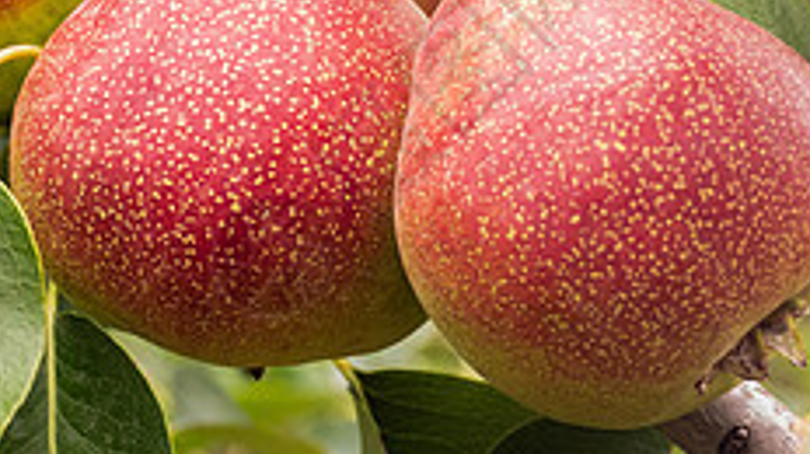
Operator: How wide do my fingers need to spread to hold the ripe pear seen at (612, 186)? (in mm) Tell me briefly.
Robot: Around 68 mm, I'd say.
Operator: Where along the depth axis is the ripe pear seen at (612, 186), counting from the camera? (in mm) Tell me briefly.
Robot: Around 377 mm.
